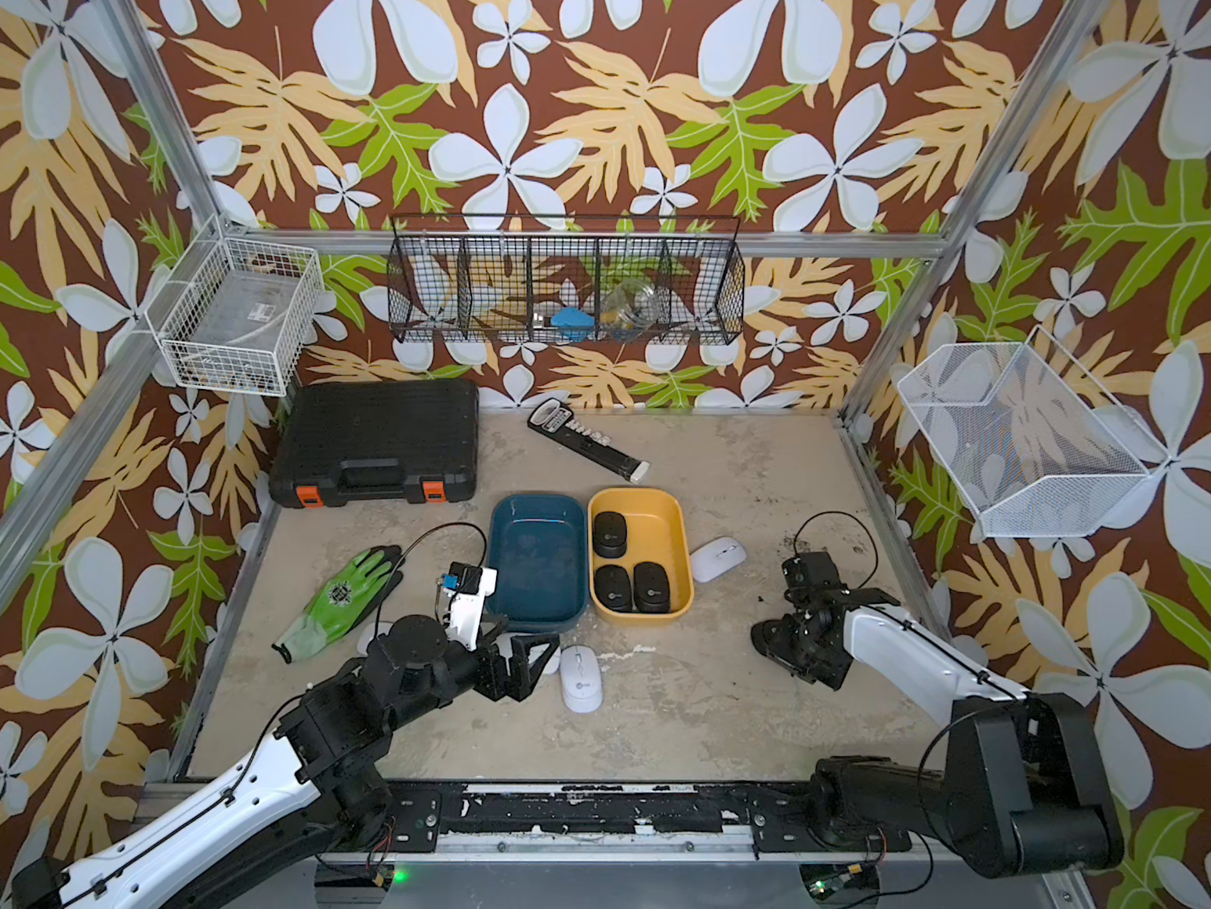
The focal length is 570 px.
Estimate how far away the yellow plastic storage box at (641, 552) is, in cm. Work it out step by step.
Physical size ≈ 23.3 cm
Opposite edges: (638, 485), (644, 620)
Apparent size = √((644 - 638)² + (620 - 485)²) = 135 px
Distance from the camera = focal length × physical size / apparent size = 570 × 23.3 / 135 = 98.4 cm
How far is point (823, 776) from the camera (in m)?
0.680
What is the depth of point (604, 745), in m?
0.819
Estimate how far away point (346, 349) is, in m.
1.130
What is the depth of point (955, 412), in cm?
96.6
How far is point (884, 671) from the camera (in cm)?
57.7
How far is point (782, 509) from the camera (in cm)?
108.2
